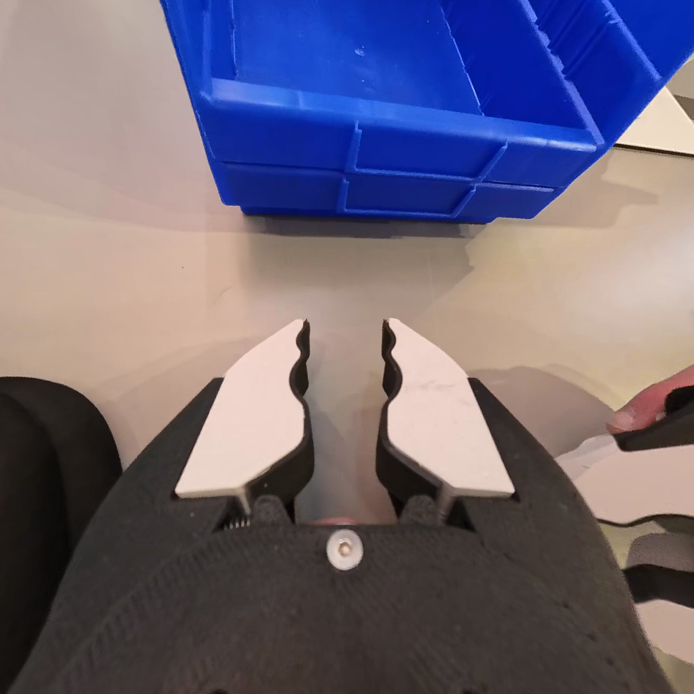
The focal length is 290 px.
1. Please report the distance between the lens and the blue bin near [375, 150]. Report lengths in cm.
13.8
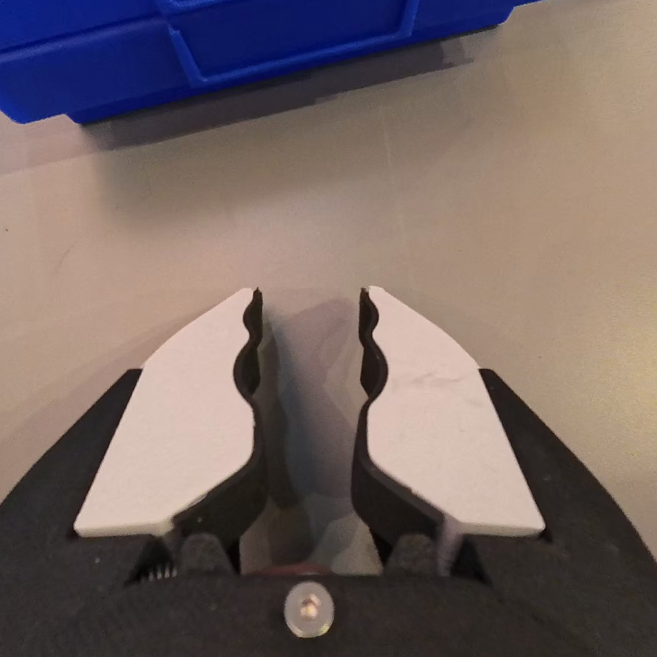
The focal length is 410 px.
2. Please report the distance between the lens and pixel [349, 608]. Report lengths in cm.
4.9
